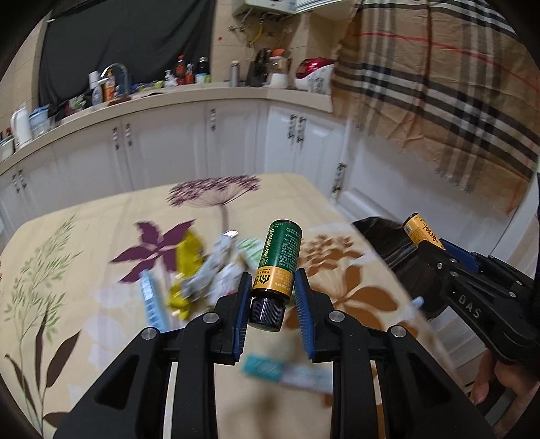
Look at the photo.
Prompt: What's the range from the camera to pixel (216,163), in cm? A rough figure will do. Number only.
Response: 109

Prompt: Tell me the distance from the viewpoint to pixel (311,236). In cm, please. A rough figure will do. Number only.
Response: 27

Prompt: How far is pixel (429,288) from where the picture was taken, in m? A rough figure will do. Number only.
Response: 0.35

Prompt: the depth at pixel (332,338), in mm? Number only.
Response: 67

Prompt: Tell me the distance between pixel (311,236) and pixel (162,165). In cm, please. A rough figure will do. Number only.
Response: 97

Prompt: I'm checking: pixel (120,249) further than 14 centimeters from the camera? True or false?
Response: True.

